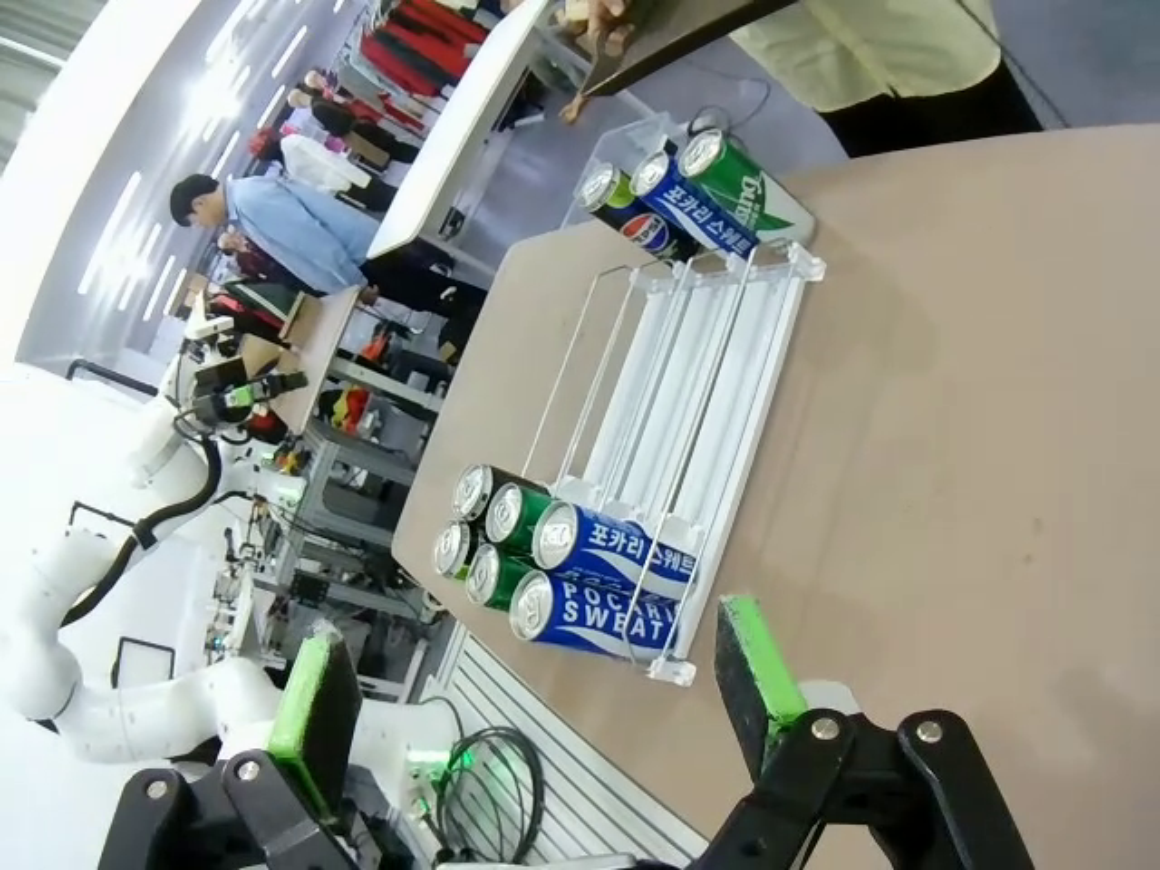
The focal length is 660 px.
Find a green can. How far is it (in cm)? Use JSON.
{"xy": [517, 508], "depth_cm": 52.9}
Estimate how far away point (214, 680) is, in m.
0.831
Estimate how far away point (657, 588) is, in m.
0.504
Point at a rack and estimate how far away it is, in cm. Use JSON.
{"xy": [662, 444], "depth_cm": 62.2}
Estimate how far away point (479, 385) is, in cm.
102.6
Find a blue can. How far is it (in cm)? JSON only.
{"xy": [662, 189], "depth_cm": 55.9}
